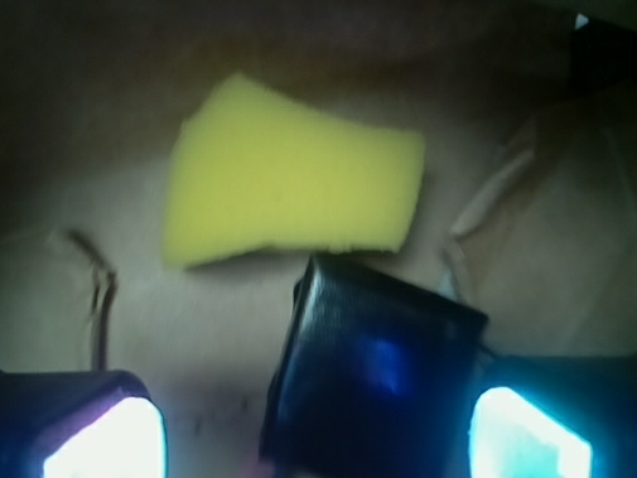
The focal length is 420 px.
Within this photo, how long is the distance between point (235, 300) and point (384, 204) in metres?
0.05

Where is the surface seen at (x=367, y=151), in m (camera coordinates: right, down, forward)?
(0.010, -0.018, 0.089)

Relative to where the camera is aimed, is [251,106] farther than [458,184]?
No

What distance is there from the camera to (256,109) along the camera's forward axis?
0.09 metres

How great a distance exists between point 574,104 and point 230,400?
122 millimetres

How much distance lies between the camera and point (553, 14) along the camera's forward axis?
0.10 metres

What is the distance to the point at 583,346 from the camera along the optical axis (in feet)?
0.36

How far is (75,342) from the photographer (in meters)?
0.11

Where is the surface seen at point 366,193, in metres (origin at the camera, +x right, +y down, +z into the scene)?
(0.010, -0.010, 0.089)

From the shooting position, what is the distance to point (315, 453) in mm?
87

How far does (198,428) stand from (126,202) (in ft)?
0.22

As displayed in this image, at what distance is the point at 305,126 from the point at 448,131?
0.05 m

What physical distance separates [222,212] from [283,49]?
48 millimetres

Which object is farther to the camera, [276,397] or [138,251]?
[138,251]

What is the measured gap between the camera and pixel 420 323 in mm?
91

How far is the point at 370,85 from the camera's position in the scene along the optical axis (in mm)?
115

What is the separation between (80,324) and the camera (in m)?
0.11

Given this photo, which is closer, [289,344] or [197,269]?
[289,344]

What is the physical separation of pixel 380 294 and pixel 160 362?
0.211ft

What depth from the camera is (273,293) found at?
0.11 meters

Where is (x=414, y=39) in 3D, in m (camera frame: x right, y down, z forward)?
(0.025, -0.052, 0.110)
